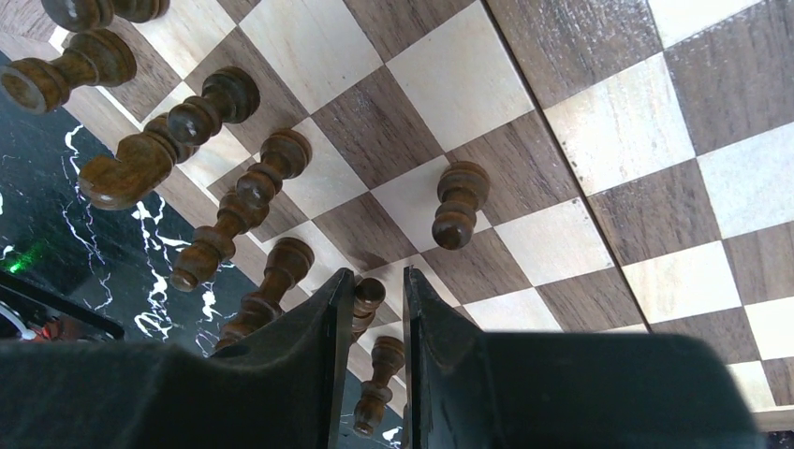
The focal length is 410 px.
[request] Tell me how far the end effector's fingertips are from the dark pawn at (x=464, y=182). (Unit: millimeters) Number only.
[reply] 53
